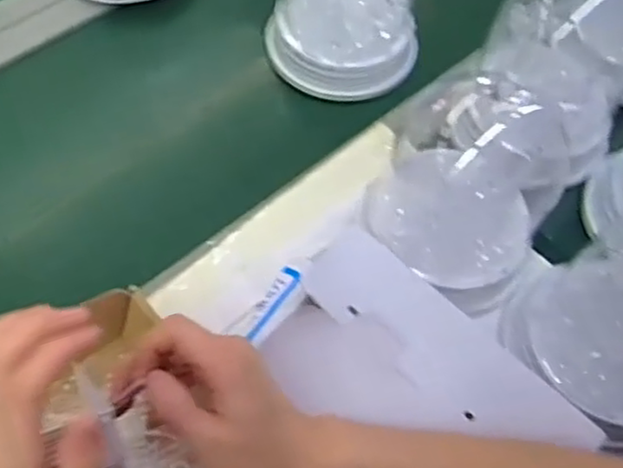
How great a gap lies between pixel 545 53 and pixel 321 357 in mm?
341

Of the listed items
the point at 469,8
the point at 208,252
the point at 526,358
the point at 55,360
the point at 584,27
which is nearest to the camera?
the point at 55,360

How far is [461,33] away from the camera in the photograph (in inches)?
36.92

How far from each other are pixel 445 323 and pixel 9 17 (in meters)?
0.58

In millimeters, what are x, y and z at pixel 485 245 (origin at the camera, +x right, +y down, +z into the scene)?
(139, 10, 561)

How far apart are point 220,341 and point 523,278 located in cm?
29.1

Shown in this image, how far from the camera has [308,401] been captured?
48.5cm

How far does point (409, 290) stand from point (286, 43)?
32.7cm

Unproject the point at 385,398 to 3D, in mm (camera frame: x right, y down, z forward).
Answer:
(52, 117, 491)

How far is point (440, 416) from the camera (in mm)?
489

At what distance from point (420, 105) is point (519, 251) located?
0.14m

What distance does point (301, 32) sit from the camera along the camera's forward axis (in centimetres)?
69.1

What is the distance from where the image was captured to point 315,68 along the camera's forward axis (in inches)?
27.72

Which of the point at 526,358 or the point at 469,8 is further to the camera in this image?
the point at 469,8

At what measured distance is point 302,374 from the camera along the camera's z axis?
0.48 metres

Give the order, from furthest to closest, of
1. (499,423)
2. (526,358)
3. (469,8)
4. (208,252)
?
(469,8) → (208,252) → (526,358) → (499,423)

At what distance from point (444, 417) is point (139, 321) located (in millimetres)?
235

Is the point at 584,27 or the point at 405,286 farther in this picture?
the point at 584,27

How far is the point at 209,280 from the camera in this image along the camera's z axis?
58.5 cm

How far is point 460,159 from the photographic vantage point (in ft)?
1.63

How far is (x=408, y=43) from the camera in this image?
715 millimetres

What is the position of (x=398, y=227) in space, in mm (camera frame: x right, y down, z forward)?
(70, -5, 562)

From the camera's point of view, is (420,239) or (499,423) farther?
(420,239)
